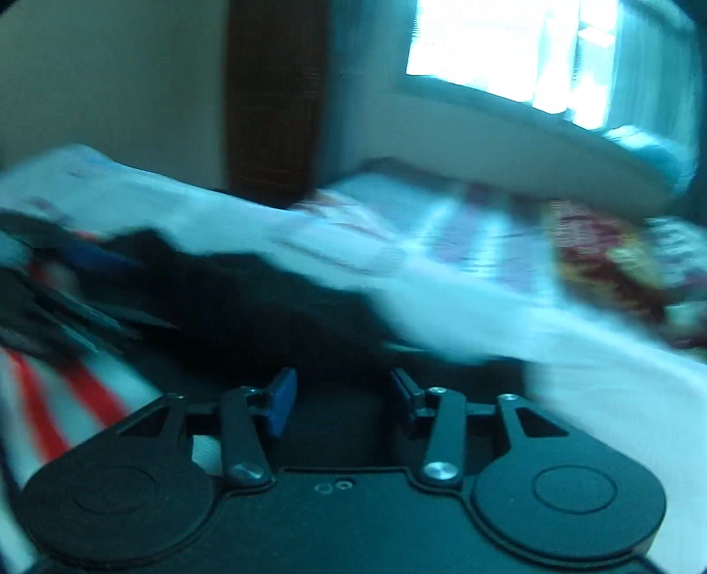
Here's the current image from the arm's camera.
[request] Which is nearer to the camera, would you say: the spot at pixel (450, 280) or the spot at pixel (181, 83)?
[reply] spot at pixel (450, 280)
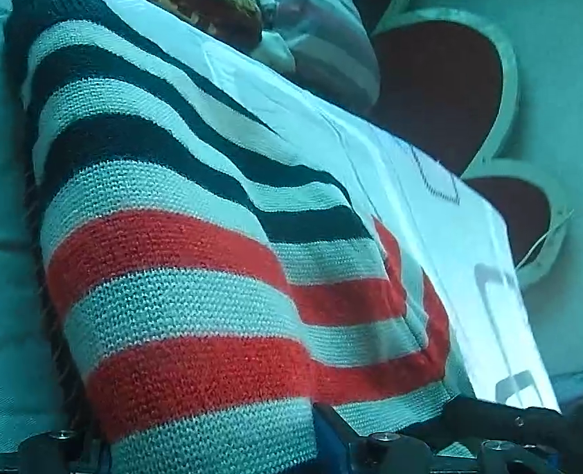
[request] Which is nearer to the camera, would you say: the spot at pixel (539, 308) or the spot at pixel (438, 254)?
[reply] spot at pixel (438, 254)
